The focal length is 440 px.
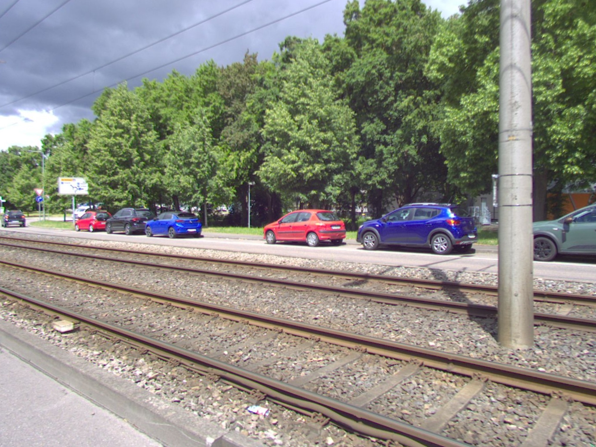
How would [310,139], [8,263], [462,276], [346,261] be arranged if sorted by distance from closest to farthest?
[462,276], [346,261], [8,263], [310,139]

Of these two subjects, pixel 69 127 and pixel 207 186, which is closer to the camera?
pixel 207 186

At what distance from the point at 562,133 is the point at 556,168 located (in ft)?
3.45

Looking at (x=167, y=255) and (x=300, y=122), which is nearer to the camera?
(x=167, y=255)

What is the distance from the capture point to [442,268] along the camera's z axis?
1036 cm

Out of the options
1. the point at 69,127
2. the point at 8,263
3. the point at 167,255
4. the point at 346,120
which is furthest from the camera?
the point at 69,127

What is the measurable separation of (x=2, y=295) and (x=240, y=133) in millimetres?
27101

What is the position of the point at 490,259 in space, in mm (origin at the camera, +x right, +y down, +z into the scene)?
(5347, 975, 12185)

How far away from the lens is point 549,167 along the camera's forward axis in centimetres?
1358

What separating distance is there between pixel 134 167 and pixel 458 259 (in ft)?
90.7

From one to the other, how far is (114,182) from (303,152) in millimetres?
19550

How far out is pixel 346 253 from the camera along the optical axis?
14.7 metres

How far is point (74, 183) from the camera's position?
124 feet

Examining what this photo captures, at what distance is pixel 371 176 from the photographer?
28153 millimetres

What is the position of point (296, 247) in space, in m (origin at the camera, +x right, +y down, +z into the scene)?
(-0.06, 0.92, 17.31)

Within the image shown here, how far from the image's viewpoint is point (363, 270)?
10.0 m

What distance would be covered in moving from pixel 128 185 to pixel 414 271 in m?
28.6

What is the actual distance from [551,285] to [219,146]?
29644 millimetres

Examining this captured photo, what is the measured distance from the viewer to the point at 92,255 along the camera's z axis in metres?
16.6

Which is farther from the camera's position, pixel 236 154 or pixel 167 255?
pixel 236 154

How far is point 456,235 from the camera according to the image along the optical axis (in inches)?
516

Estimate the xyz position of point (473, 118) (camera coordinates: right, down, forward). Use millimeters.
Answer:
(5841, -3397, 14496)

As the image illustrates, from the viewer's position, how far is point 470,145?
1566 centimetres
